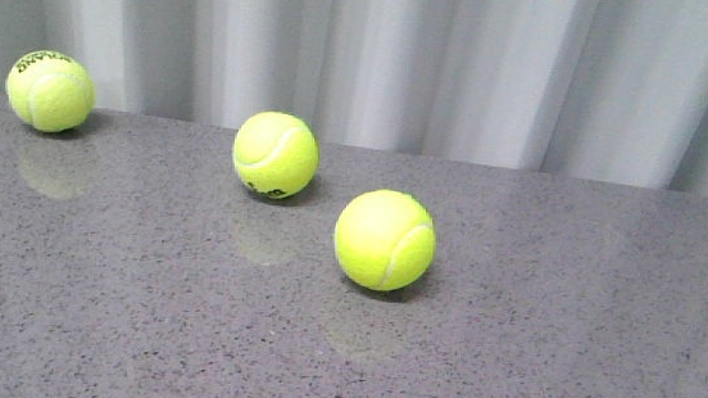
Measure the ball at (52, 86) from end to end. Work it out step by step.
Real size ≈ 6.4 cm
Opposite edges: (30, 123), (70, 58)
Size in pixels = sqrt((70 - 30)^2 + (123 - 58)^2) = 76 px
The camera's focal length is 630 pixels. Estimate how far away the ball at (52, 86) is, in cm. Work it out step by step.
Depth = focal length * real size / size in pixels = 630 * 6.4 / 76 = 53.1 cm
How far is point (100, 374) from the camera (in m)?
0.328
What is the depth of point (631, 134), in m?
0.628
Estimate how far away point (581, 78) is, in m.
0.616
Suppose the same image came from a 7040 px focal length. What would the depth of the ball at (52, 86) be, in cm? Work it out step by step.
Depth = focal length * real size / size in pixels = 7040 * 6.4 / 76 = 592.8 cm
